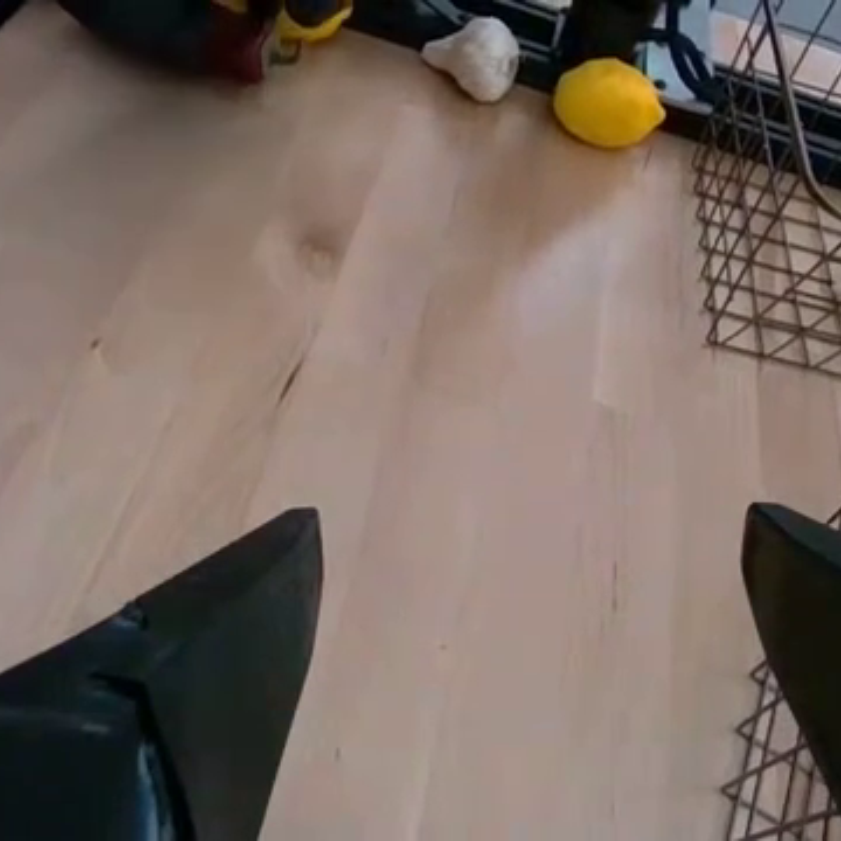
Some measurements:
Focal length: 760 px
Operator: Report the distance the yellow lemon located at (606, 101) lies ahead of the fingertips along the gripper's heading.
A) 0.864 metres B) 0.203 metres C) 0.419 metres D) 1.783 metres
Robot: C
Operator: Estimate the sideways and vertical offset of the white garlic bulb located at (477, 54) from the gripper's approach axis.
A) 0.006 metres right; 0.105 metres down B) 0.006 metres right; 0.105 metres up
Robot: B
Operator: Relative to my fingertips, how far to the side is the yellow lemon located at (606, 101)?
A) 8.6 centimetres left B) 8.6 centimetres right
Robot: B
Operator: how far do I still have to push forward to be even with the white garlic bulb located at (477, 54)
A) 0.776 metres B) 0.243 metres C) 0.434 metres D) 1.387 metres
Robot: C
